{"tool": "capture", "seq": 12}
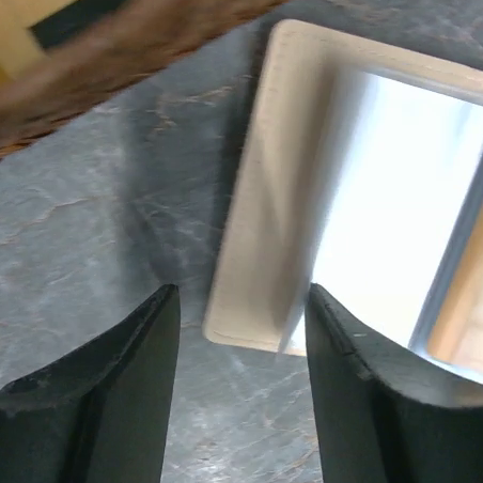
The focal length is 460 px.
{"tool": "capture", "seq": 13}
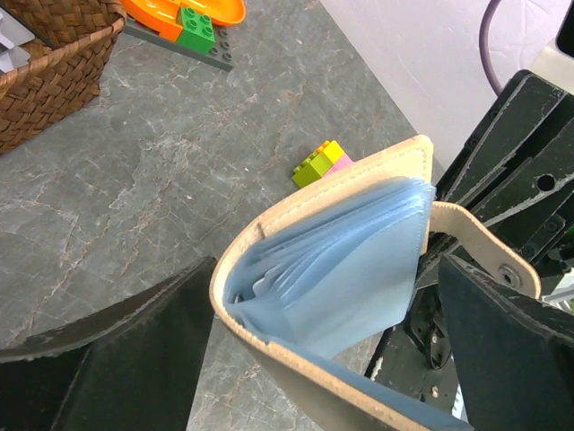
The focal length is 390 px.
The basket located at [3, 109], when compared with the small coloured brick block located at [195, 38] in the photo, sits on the left.
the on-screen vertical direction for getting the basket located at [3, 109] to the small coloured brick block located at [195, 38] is up
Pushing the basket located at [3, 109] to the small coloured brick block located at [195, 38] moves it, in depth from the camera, farther
